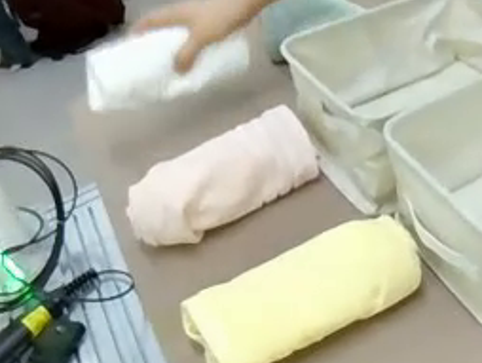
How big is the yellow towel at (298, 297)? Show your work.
Physical span ≈ 22.0 cm
Opposite edges: (203, 346), (412, 241)
Apparent span = √((412 − 203)² + (346 − 241)²) = 234 px
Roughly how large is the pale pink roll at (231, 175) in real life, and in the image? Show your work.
Physical span ≈ 22.9 cm
Opposite edges: (133, 225), (308, 137)
Apparent span = √((308 − 133)² + (225 − 137)²) = 196 px
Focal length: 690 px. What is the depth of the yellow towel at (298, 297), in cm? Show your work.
Distance = focal length × physical span / apparent span = 690 × 22.0 / 234 = 64.9 cm
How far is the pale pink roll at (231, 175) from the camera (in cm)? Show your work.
Distance = focal length × physical span / apparent span = 690 × 22.9 / 196 = 80.6 cm
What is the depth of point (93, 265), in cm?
104.3
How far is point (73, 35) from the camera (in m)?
3.326
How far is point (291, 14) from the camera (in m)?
1.001
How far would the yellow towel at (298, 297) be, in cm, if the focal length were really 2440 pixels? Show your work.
Distance = focal length × physical span / apparent span = 2440 × 22.0 / 234 = 229.4 cm
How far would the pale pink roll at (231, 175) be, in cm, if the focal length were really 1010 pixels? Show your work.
Distance = focal length × physical span / apparent span = 1010 × 22.9 / 196 = 118.0 cm
